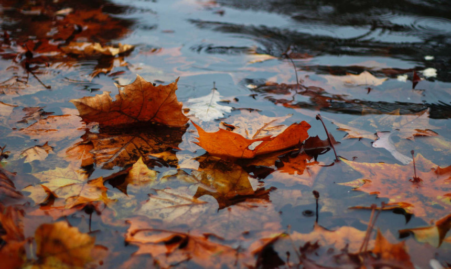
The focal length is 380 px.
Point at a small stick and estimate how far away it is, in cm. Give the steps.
Position in the image: (328, 135)
Edges: (318, 114), (337, 160)
Span in the image = √((337 - 318)² + (160 - 114)²) = 50 px
Real span ≈ 5.8 cm
Depth = focal length × real span / span in the image = 380 × 5.8 / 50 = 44.1 cm
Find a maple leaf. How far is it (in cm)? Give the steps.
Position in the image: (242, 144)
Edges: (195, 143), (307, 136)
Span in the image = √((307 - 195)² + (143 - 136)²) = 112 px
Real span ≈ 12.4 cm
Depth = focal length × real span / span in the image = 380 × 12.4 / 112 = 42.1 cm
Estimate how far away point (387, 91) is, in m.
0.605
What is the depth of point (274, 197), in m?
0.387
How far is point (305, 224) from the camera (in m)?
0.362
